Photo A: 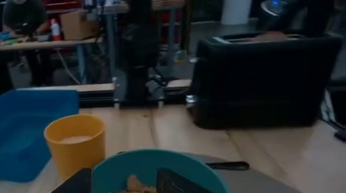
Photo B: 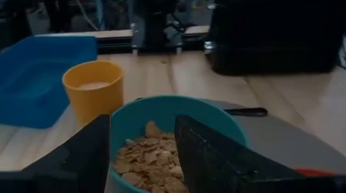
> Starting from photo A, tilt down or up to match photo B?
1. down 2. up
1.
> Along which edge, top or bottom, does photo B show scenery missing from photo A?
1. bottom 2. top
1.
